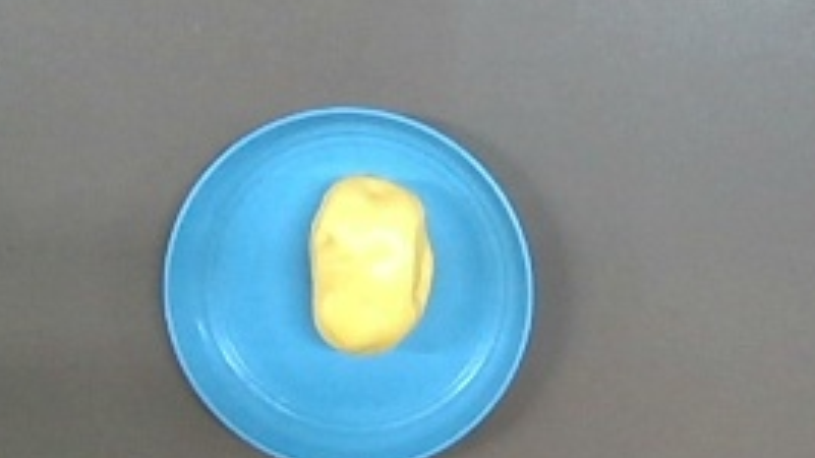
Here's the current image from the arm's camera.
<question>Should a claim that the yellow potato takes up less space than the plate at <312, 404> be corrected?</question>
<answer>no</answer>
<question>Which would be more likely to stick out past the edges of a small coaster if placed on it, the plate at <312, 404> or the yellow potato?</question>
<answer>the plate</answer>
